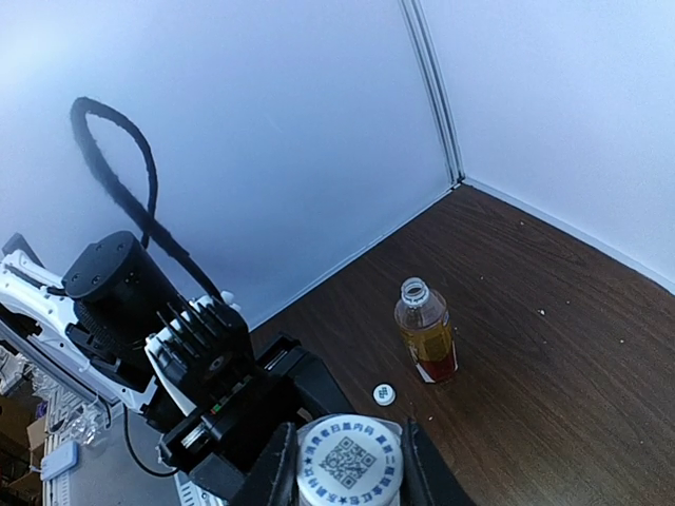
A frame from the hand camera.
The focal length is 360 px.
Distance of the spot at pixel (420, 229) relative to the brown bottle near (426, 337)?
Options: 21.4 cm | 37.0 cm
37.0 cm
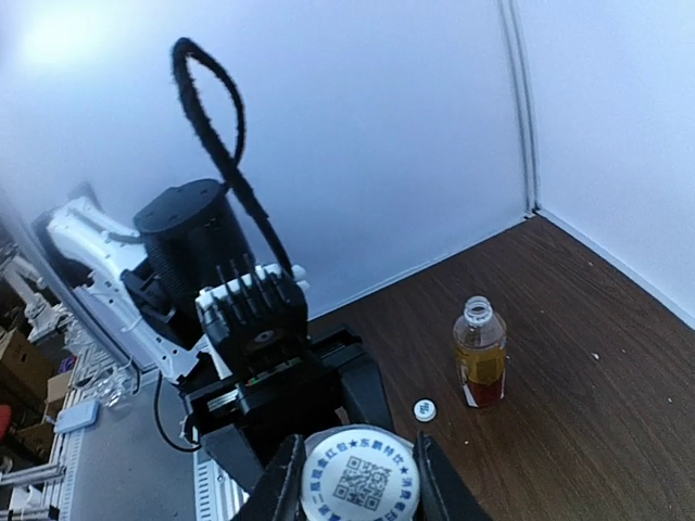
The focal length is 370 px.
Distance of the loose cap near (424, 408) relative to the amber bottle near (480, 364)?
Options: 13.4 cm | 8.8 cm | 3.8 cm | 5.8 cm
13.4 cm
